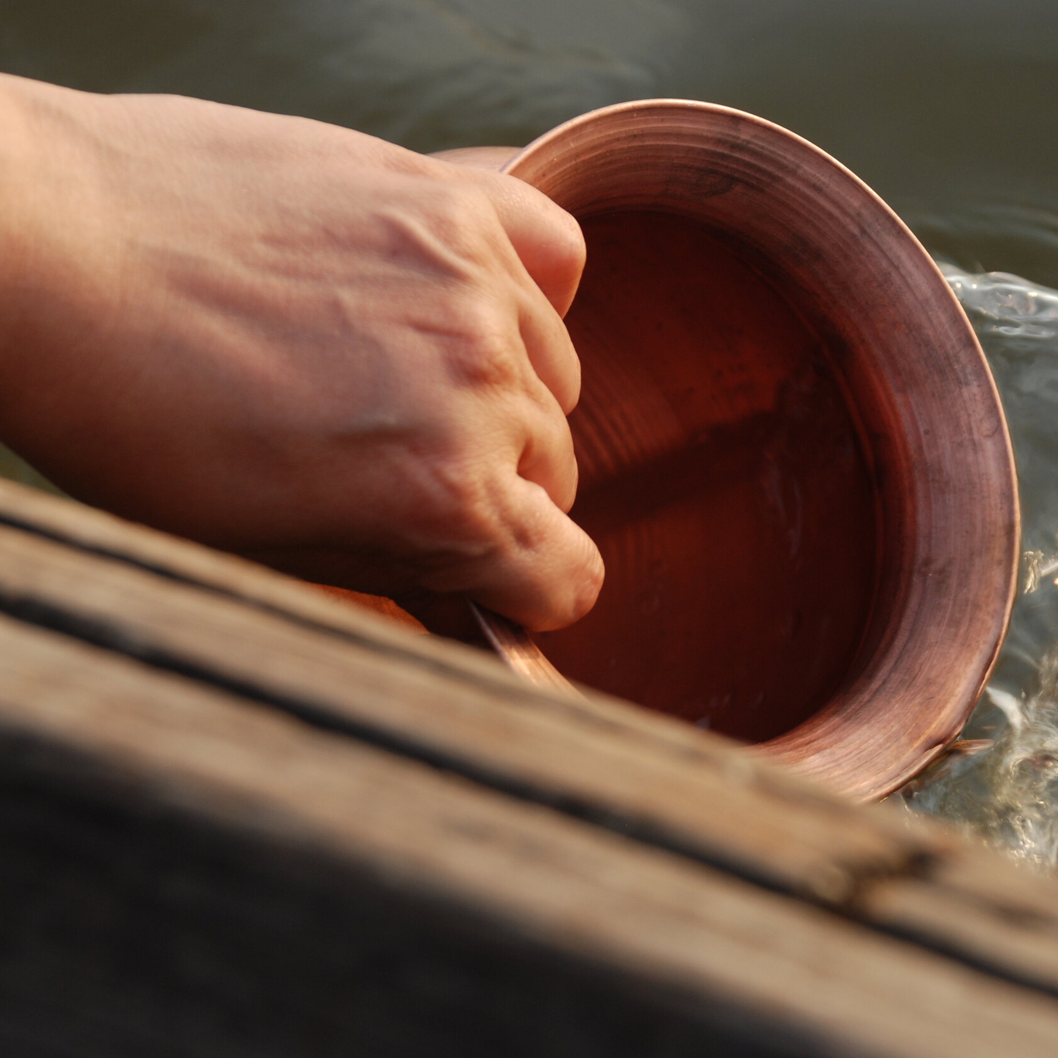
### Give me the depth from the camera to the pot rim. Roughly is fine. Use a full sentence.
The pot rim sits 28 cm from the camera.

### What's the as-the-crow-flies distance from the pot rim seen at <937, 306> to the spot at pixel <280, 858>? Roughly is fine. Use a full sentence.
The vector from the pot rim seen at <937, 306> to the spot at pixel <280, 858> has a length of 21 cm.

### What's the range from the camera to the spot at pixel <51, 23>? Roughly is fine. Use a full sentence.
Measured from the camera, the spot at pixel <51, 23> is 40 cm away.

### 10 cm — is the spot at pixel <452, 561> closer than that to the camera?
no

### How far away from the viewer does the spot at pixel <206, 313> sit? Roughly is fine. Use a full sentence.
In this image, the depth of the spot at pixel <206, 313> is roughly 21 cm.

